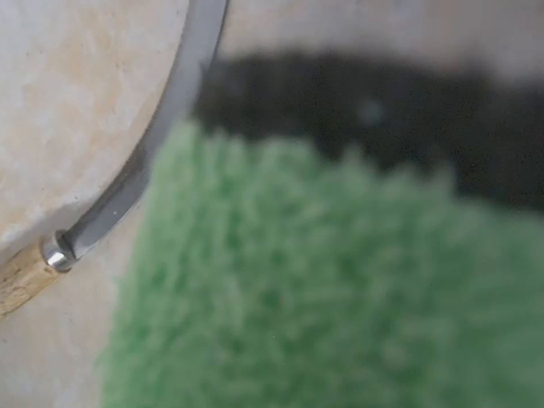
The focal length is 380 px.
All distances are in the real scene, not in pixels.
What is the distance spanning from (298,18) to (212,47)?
33mm

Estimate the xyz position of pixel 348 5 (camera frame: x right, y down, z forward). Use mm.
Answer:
(23, -61, 145)

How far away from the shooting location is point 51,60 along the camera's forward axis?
0.169 meters

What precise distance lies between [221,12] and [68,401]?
191 mm

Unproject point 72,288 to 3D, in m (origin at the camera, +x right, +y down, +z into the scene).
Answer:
(-0.101, 0.040, 0.177)

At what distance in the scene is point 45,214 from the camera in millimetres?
177

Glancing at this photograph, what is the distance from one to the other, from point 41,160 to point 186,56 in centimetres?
8.7

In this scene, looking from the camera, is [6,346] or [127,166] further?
[6,346]

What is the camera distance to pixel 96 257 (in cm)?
17.3

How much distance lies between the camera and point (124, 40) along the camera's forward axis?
16.2 centimetres

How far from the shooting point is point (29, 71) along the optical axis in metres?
0.172

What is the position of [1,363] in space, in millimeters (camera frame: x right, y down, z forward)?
(-158, 86, 191)

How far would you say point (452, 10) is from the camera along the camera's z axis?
0.461 feet

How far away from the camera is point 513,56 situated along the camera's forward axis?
139 mm

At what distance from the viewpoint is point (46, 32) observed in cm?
16.8

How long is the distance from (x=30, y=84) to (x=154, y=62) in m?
0.067

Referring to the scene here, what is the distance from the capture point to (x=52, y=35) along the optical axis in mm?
168

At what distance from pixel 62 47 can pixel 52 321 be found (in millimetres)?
126

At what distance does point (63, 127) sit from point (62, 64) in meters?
0.026
